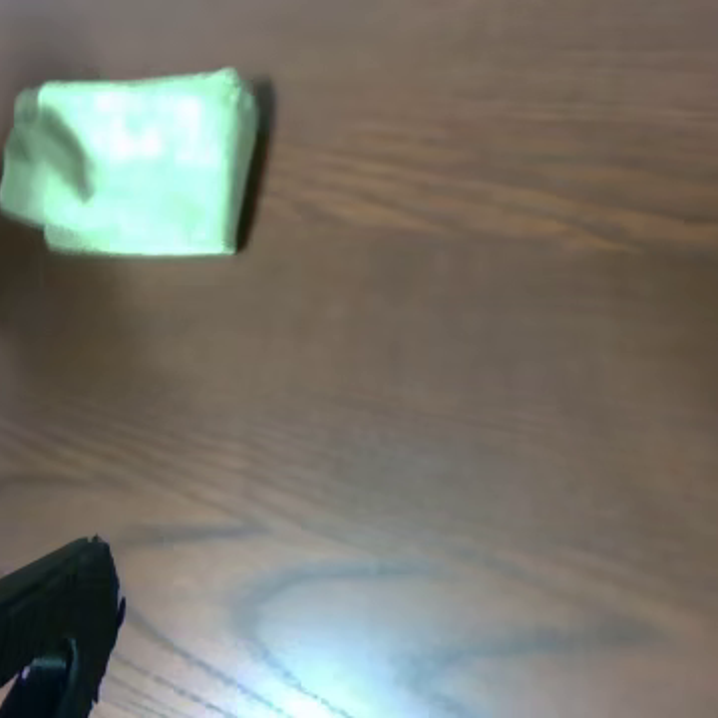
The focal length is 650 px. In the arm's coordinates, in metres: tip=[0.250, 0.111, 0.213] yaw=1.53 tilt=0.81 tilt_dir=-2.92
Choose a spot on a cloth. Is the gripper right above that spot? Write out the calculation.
Cloth: at (130, 150)
Spot straight below the gripper: (552, 592)
Offset right in the image ≈ -0.242 m
Offset up in the image ≈ 0.257 m
Image right, in the arm's axes = (cos(yaw), sin(yaw)) = (cos(1.53), sin(1.53)) = (0.041, 0.999)
Image up, in the arm's axes = (-sin(yaw), cos(yaw)) = (-0.999, 0.041)
Move = offset right * image right + offset up * image up = -0.242 * (0.041, 0.999) + 0.257 * (-0.999, 0.041) = (-0.267, -0.231) m
Target = tip + move = (0.250, 0.111) + (-0.267, -0.231) = (-0.017, -0.120) m
Length of the move = sqrt((-0.267)^2 + (-0.231)^2) = 0.353 m
Lined up (within 0.02 m)? 0.353 >= 0.02, so no
